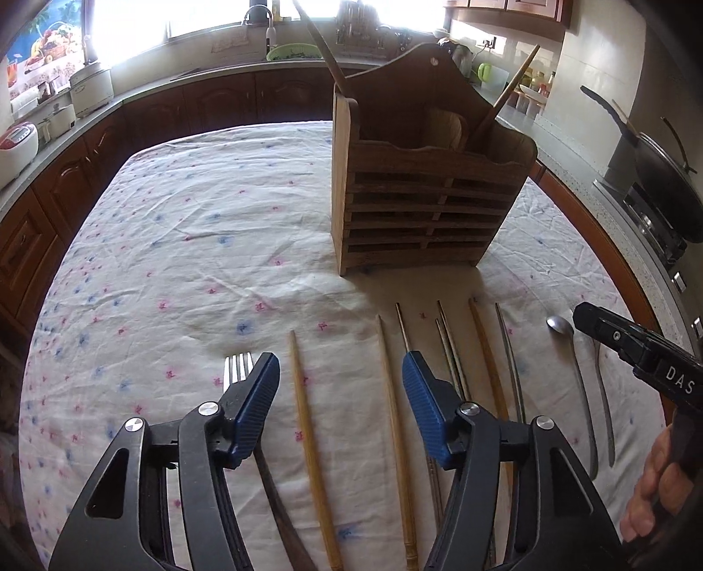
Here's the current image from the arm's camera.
Prompt: Looking at this photo, what's the depth of the surface at (405, 403)?
[A] 166 millimeters
[B] 104 millimeters
Response: A

Prompt: Can you tell if the surface at (459, 149) is closer to the camera than the surface at (196, 309)?
[A] No
[B] Yes
Response: B

Prompt: From the camera, how far is the surface at (237, 301)?
[A] 204 millimeters
[B] 367 millimeters
Response: A

Prompt: closer one? the surface at (308, 250) / the surface at (431, 196)
[A] the surface at (308, 250)
[B] the surface at (431, 196)
Response: B

